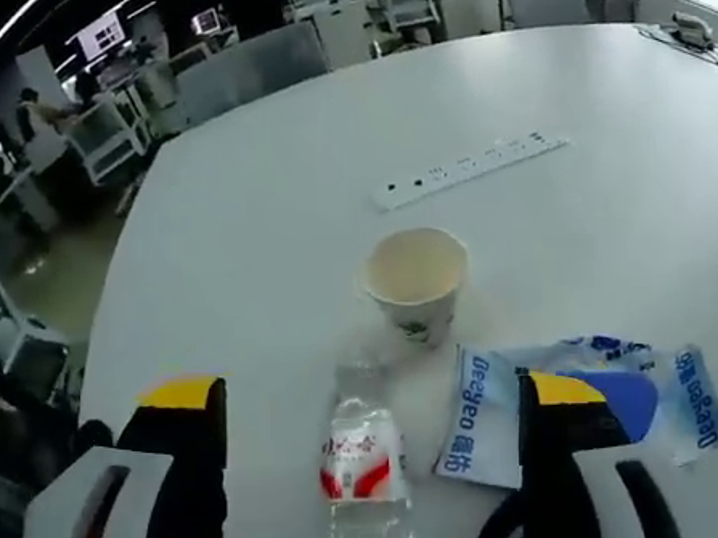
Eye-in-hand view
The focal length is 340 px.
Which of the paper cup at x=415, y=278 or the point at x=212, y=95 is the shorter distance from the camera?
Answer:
It looks like the paper cup at x=415, y=278 is nearer.
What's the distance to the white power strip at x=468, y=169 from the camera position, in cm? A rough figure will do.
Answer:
Roughly 40 centimeters from the viewpoint.
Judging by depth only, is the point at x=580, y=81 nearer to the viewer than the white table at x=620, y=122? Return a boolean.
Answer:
false
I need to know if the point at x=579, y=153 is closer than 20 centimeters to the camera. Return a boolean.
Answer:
false
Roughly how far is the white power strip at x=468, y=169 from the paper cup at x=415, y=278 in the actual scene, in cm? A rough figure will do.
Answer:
21 centimeters or so.
